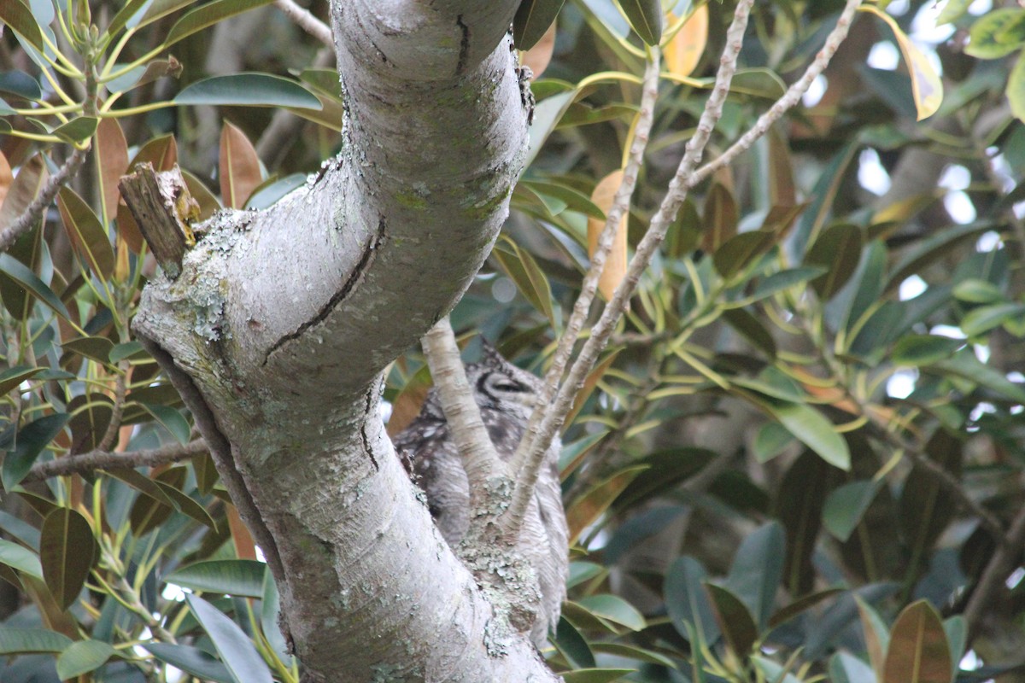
Question: What does the broken branch stub measure across? Report lengths in m.
Answer: 0.07

Question: the broken branch stub vs the bare branch located at (x=595, y=266), which is bigger irl
Answer: bare branch

Question: How long would the green leaf located at (x=248, y=91) be if I held it up to a ruler? Report lengths in m.
Answer: 0.18

Question: Can u tell how long the yellowing leaf located at (x=617, y=242) is
Report lengths in m.
Answer: 0.17

Question: How wide is the yellowing leaf located at (x=617, y=242) where the fingers would close on it? Report lengths in m.
Answer: 0.05

